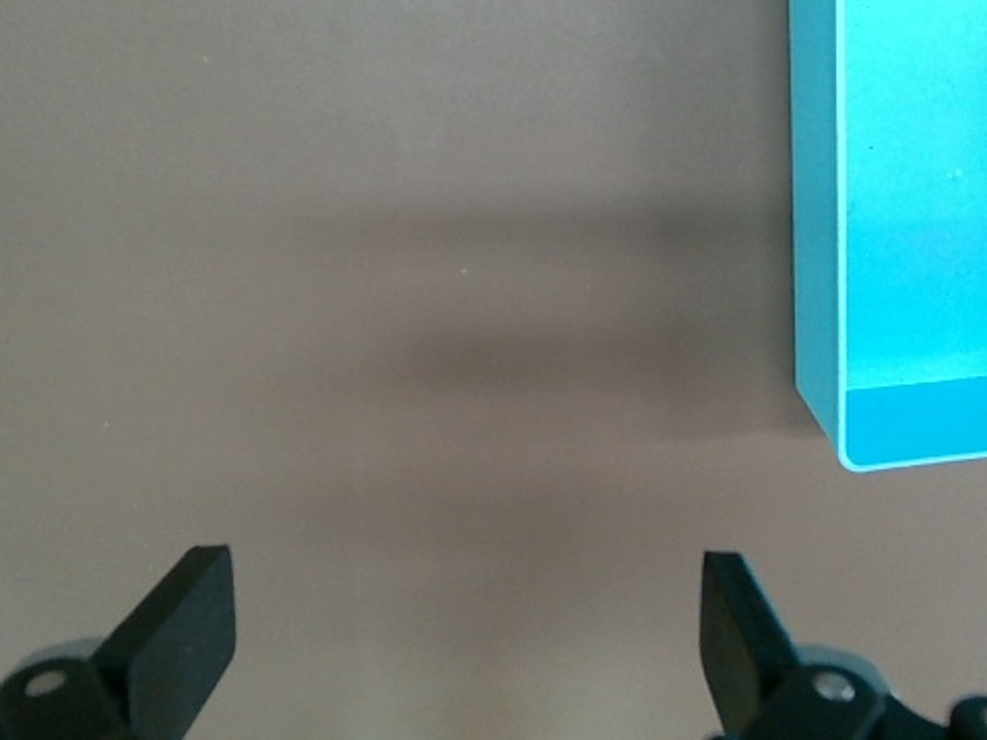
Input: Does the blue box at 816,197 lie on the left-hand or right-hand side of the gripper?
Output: Right, as far as I can tell.
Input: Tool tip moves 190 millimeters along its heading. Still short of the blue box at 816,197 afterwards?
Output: yep
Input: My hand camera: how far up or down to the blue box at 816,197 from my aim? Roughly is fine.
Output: Jog 72 millimeters up.
